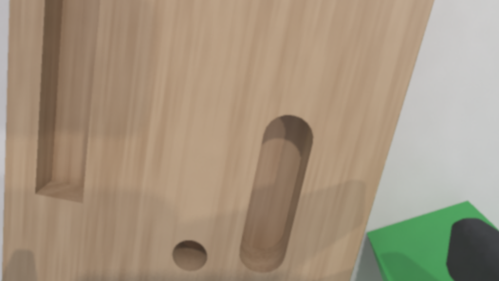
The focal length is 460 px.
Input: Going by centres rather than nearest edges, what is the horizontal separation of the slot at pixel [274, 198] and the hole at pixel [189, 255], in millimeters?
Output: About 33 mm
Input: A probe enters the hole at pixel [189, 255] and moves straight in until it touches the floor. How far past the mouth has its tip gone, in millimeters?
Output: About 14 mm
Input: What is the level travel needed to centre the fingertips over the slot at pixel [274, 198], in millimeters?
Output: About 16 mm
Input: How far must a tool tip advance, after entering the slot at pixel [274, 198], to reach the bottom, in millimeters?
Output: About 16 mm
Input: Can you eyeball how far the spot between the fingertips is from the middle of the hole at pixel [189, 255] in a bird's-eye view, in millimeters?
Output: About 27 mm
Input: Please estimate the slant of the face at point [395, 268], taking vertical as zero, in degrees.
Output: About 0 deg
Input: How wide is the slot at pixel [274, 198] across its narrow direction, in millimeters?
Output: About 15 mm
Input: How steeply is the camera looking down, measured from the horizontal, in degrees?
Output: About 74 deg
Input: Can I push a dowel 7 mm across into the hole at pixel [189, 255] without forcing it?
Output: Yes
